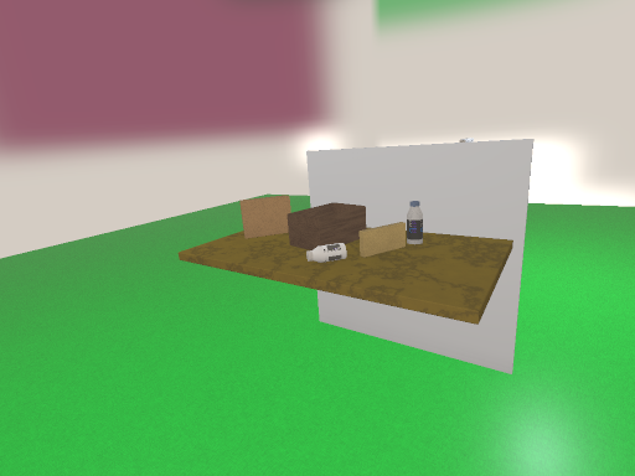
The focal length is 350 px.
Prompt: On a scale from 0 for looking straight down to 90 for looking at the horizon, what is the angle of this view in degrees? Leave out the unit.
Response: 74

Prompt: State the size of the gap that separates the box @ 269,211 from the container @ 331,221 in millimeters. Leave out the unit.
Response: 131

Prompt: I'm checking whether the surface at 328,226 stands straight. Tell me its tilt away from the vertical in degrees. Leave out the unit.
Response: 0

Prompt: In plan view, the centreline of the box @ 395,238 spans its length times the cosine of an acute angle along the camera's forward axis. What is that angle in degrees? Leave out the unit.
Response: 63

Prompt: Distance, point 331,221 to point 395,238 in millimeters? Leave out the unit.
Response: 206

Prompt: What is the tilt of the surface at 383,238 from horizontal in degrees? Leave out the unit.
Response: 90

